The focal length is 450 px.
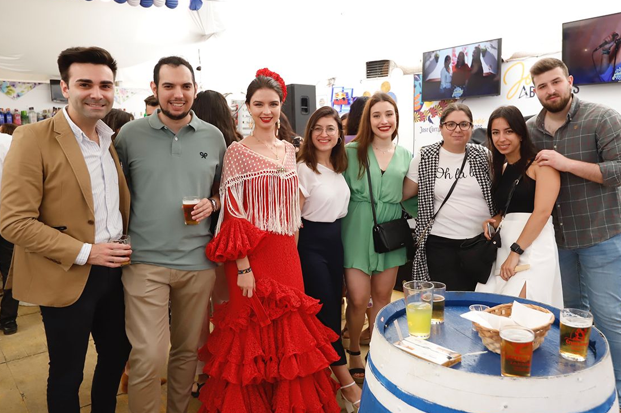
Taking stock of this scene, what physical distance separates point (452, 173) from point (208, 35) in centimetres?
567

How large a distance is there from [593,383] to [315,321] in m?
1.34

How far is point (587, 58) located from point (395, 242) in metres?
4.63

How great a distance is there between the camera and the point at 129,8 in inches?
239

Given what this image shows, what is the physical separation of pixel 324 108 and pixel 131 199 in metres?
1.12

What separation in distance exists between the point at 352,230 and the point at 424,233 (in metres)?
0.40

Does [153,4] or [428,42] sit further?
[428,42]

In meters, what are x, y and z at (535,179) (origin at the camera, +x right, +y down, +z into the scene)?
(1.12, -0.13, 2.20)

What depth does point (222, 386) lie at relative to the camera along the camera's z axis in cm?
206

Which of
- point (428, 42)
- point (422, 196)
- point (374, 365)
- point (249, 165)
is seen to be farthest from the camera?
point (428, 42)

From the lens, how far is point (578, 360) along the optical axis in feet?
3.87

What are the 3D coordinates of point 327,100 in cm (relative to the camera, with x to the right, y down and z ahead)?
(35, -221, 927)

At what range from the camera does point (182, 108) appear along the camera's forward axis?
1993 millimetres

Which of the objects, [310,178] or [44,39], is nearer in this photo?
[310,178]

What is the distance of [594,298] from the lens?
2315mm

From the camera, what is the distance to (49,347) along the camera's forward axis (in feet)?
5.86

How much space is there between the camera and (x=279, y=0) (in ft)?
20.4

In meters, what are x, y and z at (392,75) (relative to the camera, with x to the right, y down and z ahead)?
(1.51, -2.40, 8.10)

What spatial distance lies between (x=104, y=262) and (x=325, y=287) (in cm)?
113

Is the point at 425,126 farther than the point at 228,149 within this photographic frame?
Yes

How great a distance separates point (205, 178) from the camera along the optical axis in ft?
6.79

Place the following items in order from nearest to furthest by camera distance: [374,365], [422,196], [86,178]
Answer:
[374,365], [86,178], [422,196]

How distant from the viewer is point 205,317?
2228mm
